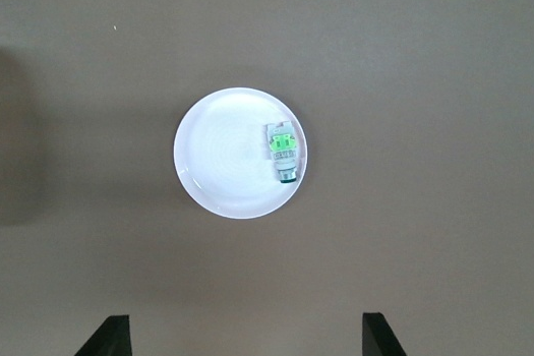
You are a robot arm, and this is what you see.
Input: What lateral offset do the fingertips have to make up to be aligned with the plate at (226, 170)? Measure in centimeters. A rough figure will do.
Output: 5cm to the left
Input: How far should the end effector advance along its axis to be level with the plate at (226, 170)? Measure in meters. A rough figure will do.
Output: 0.41m
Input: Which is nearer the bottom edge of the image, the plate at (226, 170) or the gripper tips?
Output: the gripper tips
